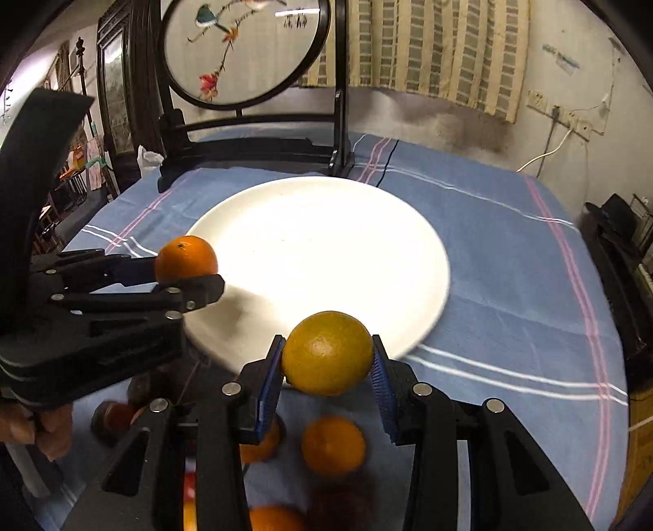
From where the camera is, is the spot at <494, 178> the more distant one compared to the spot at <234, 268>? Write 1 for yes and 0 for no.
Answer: 1
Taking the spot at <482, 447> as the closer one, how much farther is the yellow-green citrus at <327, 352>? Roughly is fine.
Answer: ~5 centimetres
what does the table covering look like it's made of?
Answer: it looks like woven fabric.
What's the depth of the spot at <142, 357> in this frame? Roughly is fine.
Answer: ~7 centimetres
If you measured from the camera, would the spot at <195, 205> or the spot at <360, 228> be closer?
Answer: The spot at <360, 228>
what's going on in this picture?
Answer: a black gripper is holding a round fruit in front of a white plate on a table with a blue striped cloth, with more fruit below and another black gripper on the left near an orange one.
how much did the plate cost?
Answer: there's no way to tell the plate's price from the photo.
